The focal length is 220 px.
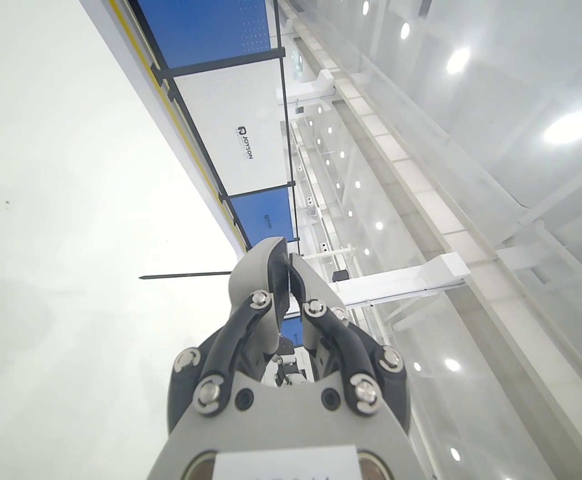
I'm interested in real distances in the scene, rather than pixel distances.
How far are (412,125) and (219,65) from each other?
4.12 metres

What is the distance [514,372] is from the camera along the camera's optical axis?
2.64 m

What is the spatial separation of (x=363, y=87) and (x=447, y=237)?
4590 mm

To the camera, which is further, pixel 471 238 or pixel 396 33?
pixel 396 33

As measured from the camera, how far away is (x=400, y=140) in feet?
14.39

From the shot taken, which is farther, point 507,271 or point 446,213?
point 446,213

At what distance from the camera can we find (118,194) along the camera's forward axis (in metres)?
0.26

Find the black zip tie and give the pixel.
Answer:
[186,274]

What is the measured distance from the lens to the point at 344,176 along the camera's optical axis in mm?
6244

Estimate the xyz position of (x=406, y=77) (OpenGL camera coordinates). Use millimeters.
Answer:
(2387, 3525, -4057)

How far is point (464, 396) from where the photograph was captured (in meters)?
3.33

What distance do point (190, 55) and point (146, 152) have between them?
201.2cm

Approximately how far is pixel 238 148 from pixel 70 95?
2.29 meters

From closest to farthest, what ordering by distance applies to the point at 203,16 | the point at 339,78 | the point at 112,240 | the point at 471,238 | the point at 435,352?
the point at 112,240 → the point at 203,16 → the point at 471,238 → the point at 435,352 → the point at 339,78

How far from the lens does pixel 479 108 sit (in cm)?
291.4

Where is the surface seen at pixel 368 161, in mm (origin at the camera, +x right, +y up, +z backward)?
(2079, 2349, -5220)

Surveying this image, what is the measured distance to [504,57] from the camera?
250.5cm

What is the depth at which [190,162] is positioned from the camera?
2.02 metres
